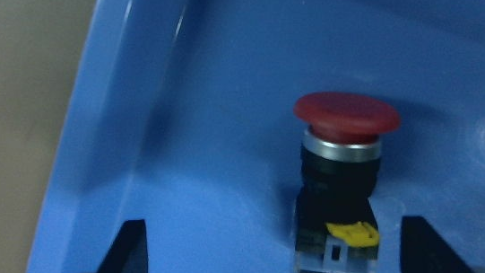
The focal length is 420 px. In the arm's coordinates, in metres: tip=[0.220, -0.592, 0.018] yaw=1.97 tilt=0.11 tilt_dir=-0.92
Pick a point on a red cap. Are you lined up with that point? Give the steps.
Red cap: pixel (340, 117)
Where the gripper would land: (272, 198)
Gap right in the image: about 0.025 m
Gap up in the image: about 0.046 m
Image right, in the arm's axes = (cos(yaw), sin(yaw)) = (cos(1.97), sin(1.97)) = (-0.389, 0.921)
Image up, in the arm's axes = (-sin(yaw), cos(yaw)) = (-0.921, -0.389)
Move = gap right * image right + gap up * image up = 0.025 * (-0.389, 0.921) + 0.046 * (-0.921, -0.389) = (-0.052, 0.005) m
Target = tip + move = (0.220, -0.592) + (-0.052, 0.005) = (0.168, -0.587) m
Distance to move = sqrt((-0.052)^2 + 0.005^2) = 0.052 m
Lined up (within 0.02 m)? 0.052 >= 0.02, so no
